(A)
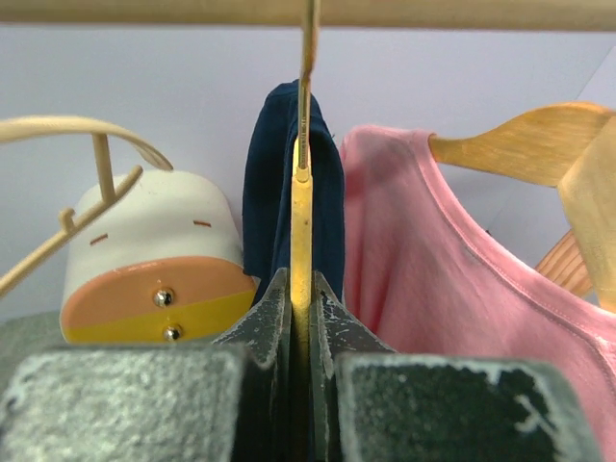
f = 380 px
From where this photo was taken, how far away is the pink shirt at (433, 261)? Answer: Somewhere near 11.7 in.
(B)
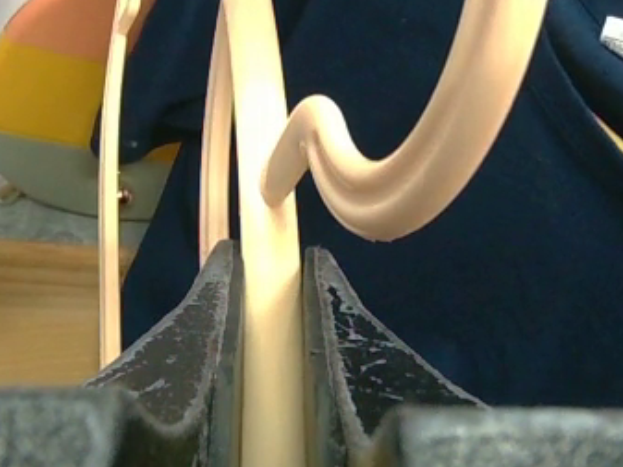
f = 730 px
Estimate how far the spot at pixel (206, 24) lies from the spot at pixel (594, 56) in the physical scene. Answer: It comes to 7.5 in.
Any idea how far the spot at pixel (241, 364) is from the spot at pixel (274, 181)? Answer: It's about 1.4 in.
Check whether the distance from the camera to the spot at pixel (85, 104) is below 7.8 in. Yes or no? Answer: no
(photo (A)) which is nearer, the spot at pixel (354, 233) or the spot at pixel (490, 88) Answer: The nearer one is the spot at pixel (354, 233).
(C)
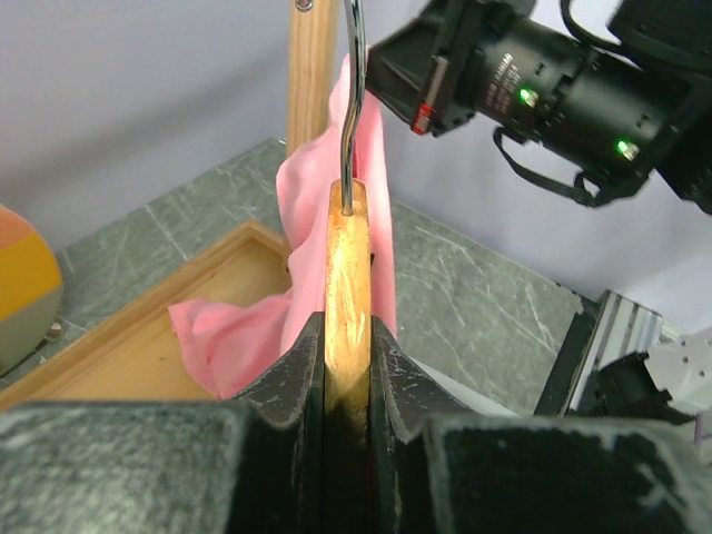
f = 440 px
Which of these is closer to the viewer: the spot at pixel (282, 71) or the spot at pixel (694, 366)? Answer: It's the spot at pixel (694, 366).
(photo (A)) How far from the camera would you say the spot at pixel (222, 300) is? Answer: Approximately 18.5 in.
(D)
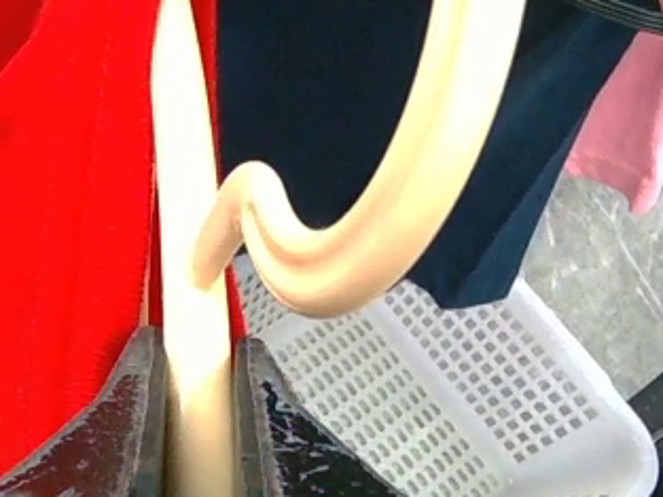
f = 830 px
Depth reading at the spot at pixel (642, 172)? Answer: Close to 17.0 in.
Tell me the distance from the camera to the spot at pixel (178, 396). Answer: Around 5.0 in.
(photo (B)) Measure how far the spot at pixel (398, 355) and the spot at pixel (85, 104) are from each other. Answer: Best guess: 16.2 in.
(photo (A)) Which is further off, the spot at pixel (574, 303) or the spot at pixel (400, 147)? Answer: The spot at pixel (400, 147), by depth.
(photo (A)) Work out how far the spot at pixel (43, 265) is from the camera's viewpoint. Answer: Around 21.4 in.
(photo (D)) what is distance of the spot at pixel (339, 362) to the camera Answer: About 24.4 in from the camera.
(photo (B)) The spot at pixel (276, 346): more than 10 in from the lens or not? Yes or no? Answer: no
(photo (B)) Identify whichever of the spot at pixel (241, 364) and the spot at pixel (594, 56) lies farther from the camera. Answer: It would be the spot at pixel (594, 56).
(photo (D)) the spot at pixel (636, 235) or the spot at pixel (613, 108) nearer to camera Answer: Should be the spot at pixel (613, 108).
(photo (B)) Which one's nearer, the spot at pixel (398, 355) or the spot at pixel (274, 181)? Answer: The spot at pixel (398, 355), by the look of it.
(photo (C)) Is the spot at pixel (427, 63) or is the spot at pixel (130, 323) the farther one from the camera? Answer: The spot at pixel (130, 323) is the farther one.
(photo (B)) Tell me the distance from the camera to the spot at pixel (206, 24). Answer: Maybe 14.3 in.
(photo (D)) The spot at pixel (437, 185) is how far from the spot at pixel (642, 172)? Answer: approx 14.7 in
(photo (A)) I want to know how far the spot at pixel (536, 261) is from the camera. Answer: Close to 30.1 in.
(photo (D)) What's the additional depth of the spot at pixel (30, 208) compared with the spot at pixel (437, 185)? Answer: Estimated 5.3 in.
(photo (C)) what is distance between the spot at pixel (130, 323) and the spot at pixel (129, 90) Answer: Looks like 13.6 in.
